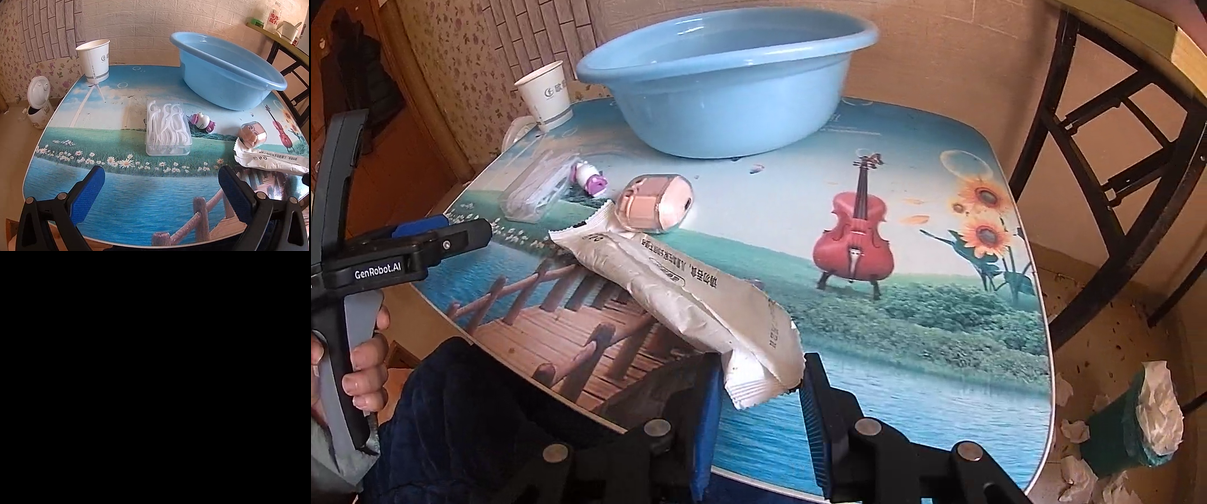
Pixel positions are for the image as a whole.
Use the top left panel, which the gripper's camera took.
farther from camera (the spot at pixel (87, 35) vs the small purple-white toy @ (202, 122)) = spot at pixel (87, 35)
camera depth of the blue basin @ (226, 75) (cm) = 15.8
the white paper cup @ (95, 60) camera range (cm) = 22.9
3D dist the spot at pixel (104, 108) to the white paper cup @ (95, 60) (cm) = 10.7
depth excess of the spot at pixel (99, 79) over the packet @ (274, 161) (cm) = 13.2
